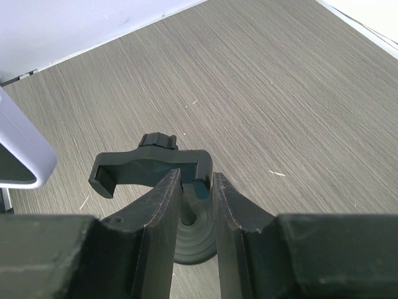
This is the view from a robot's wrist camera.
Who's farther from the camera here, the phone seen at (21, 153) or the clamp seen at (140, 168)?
the clamp
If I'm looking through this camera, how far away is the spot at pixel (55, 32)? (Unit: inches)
~20.4in
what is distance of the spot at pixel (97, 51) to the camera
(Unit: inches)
~20.0in
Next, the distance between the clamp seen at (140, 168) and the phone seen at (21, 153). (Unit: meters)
~0.085m
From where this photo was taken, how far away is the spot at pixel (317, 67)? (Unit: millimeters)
~449mm
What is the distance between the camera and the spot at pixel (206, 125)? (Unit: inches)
~16.1in
